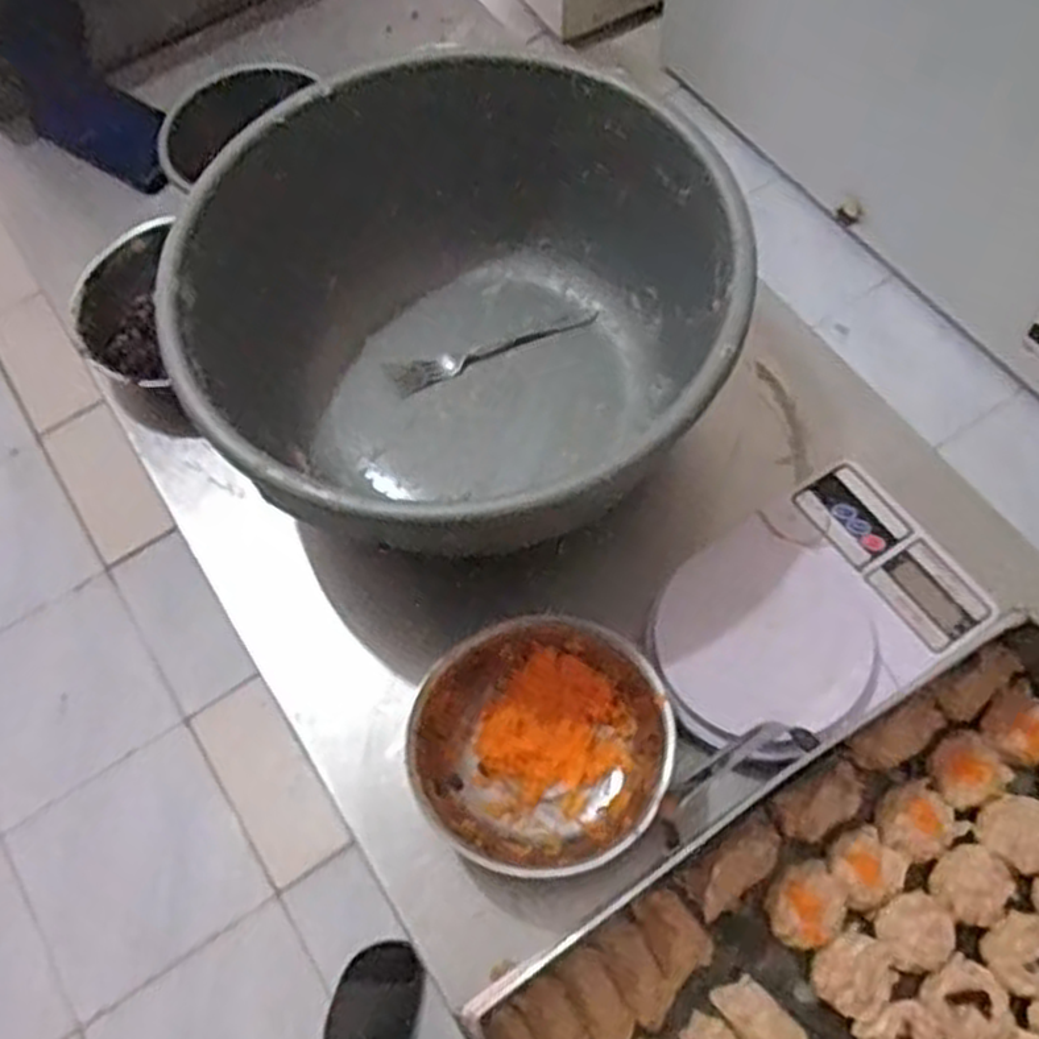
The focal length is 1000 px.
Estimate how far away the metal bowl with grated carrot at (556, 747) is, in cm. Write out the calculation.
Edges: (404, 747), (676, 747)
Real span ~ 17.3 cm
Apparent span = 676 - 404 = 272 px
Depth = focal length * real span / apparent span = 1000 * 17.3 / 272 = 63.6 cm
